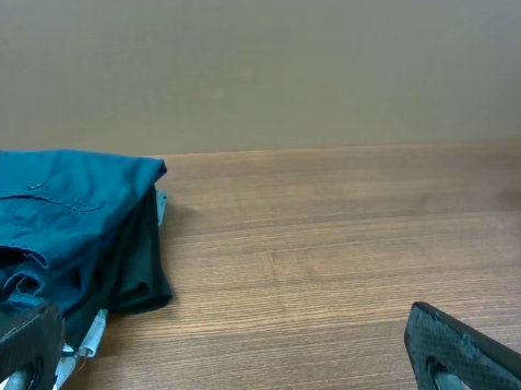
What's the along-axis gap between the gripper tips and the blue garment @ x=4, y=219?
17.7 centimetres more.

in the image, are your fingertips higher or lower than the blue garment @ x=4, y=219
In the image, the fingertips appear lower than the blue garment @ x=4, y=219.

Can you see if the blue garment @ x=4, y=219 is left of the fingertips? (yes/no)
yes

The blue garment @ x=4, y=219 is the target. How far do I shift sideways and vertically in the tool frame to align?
It's 19.0 centimetres to the left and 7.2 centimetres down in the gripper's frame.

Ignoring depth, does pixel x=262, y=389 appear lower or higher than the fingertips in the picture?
In the picture, pixel x=262, y=389 appears lower than the fingertips.

